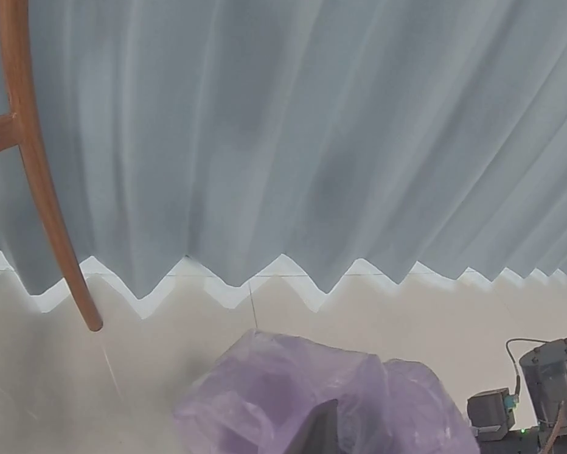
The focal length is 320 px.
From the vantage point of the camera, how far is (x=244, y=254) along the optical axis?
1.791 feet

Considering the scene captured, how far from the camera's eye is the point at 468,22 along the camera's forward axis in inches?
12.68

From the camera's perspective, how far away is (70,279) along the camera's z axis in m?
0.410

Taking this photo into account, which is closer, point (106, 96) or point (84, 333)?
point (106, 96)

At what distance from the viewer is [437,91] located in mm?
381

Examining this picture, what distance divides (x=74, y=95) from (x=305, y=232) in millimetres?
457

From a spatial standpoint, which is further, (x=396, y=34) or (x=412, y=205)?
(x=412, y=205)

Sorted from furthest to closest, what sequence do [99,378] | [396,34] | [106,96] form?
1. [99,378]
2. [396,34]
3. [106,96]

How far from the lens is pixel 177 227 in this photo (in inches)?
21.53

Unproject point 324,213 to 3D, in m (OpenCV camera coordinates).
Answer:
(0.077, -0.026, 0.591)

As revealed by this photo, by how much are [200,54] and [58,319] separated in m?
0.506

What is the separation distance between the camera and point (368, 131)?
0.477m

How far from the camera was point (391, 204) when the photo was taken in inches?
26.18

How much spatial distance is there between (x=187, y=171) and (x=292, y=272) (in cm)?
34.4

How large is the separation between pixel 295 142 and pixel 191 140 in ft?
0.514

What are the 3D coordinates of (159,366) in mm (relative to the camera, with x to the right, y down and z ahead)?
(-218, 235, 505)

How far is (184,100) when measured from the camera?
0.407 m

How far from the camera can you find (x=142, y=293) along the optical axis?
0.525 meters

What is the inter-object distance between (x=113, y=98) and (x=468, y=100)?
555 millimetres

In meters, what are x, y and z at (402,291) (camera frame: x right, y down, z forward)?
(0.307, 0.168, 0.771)

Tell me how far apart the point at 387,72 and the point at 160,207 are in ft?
1.299

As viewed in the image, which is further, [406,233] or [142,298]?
[406,233]

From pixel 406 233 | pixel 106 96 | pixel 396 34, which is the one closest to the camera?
pixel 106 96
